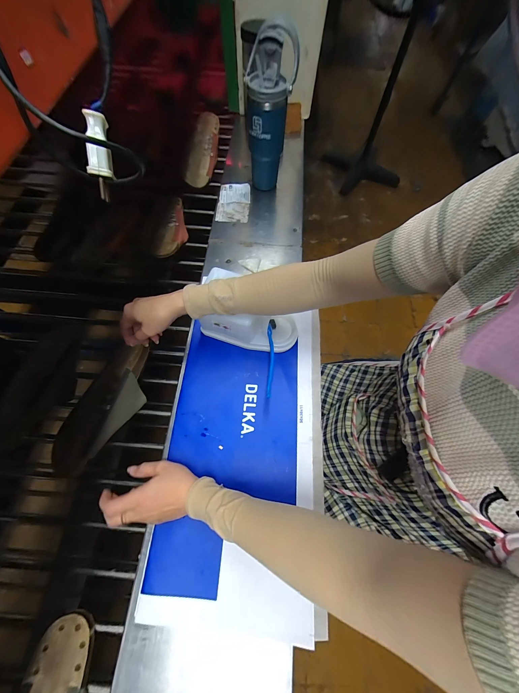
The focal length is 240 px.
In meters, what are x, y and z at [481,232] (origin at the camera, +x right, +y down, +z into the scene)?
(0.182, -0.093, 0.197)

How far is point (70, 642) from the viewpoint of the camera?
34.2 centimetres

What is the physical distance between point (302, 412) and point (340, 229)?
167.8cm

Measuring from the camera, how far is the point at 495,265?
7.83 inches

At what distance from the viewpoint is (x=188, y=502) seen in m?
0.342

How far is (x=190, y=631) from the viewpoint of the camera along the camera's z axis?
335 mm

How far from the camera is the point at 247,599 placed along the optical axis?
34.4 cm

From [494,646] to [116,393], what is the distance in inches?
20.59

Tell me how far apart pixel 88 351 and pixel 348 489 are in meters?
0.617

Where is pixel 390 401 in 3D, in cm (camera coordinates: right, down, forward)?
(21.5, 9.0, 39.4)

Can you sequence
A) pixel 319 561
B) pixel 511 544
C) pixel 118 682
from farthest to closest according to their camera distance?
1. pixel 118 682
2. pixel 319 561
3. pixel 511 544

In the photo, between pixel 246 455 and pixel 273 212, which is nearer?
pixel 246 455

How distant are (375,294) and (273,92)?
0.504m

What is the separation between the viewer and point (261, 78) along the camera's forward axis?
516 millimetres

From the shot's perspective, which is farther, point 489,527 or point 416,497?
point 416,497

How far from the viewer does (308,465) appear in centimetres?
40.2

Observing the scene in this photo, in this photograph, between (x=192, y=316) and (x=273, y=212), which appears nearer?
(x=192, y=316)

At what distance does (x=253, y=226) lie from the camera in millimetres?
634

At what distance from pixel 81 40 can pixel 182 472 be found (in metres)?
0.465

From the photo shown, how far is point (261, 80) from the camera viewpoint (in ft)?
1.683

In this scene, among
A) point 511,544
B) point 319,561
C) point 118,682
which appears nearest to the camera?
point 511,544

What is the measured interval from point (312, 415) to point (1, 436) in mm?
566

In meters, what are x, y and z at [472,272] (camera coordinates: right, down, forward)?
(0.189, -0.065, 0.213)
